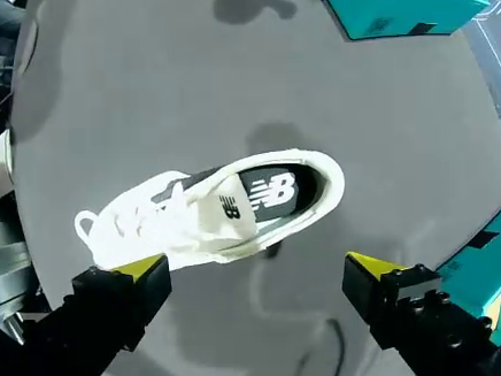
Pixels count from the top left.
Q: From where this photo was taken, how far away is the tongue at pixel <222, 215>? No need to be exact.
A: about 8 in
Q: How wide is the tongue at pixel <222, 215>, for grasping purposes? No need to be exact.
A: about 2 in
